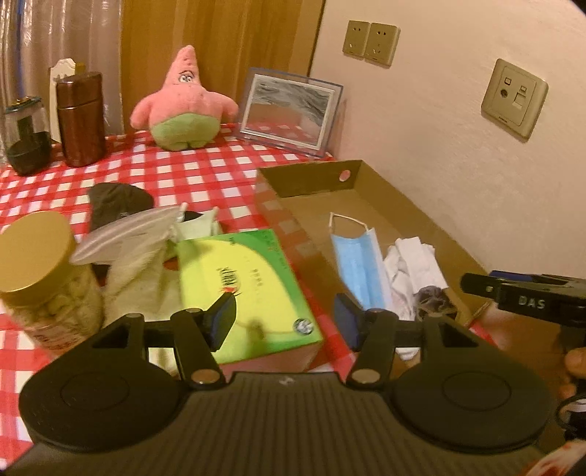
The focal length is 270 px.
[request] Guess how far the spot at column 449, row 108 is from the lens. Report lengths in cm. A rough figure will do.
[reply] 33 cm
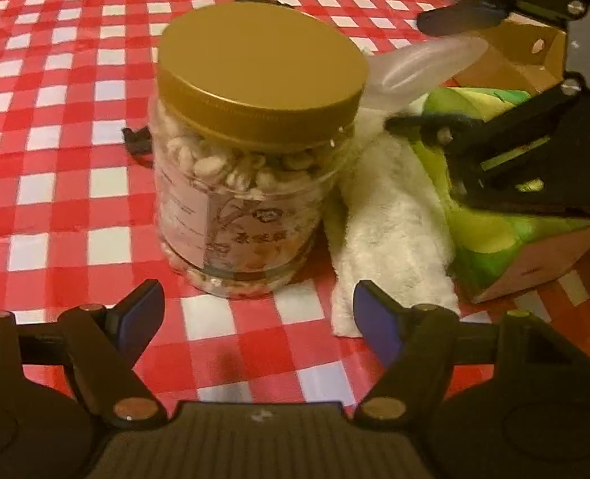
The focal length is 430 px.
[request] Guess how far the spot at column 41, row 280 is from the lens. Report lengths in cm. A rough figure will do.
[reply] 22 cm
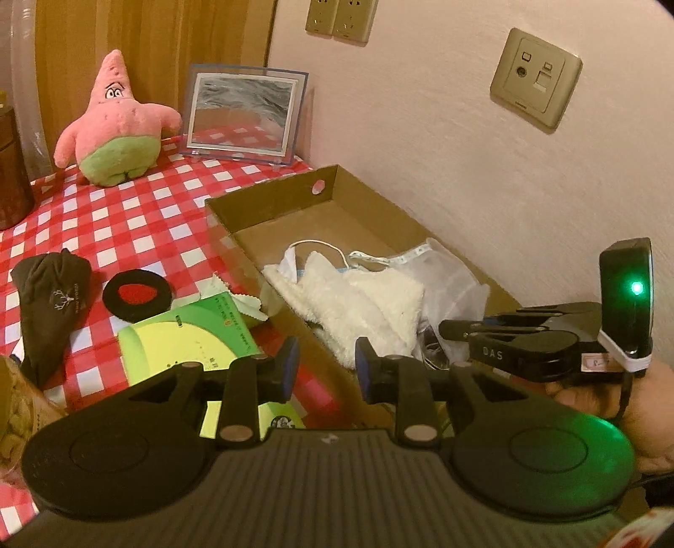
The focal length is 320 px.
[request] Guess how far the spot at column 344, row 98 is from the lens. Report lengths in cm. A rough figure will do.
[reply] 46 cm
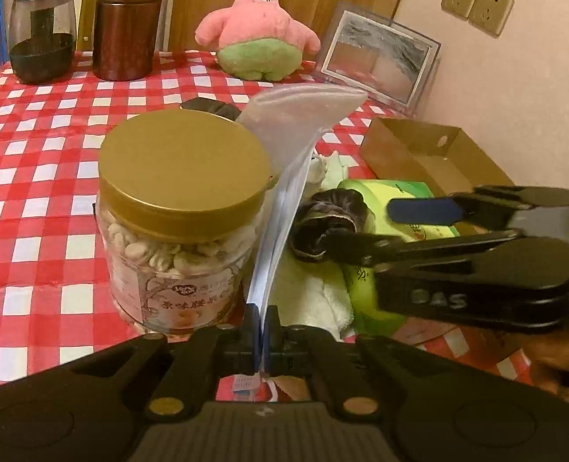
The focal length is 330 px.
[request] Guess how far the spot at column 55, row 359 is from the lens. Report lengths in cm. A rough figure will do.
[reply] 18 cm
